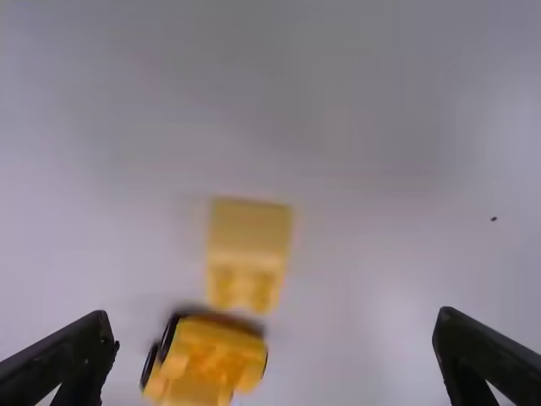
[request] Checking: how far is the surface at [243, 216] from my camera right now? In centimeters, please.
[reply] Roughly 12.8 cm from the viewpoint.
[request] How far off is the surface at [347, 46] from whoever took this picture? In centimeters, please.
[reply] I'd say 9.1 cm.
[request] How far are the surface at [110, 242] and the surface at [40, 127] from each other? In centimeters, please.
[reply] I get 6.1 cm.
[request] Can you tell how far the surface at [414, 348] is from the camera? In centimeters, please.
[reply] 21.5 cm or so.
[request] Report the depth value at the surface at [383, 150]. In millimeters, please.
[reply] Somewhere near 113 mm.
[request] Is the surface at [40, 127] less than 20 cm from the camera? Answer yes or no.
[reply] Yes
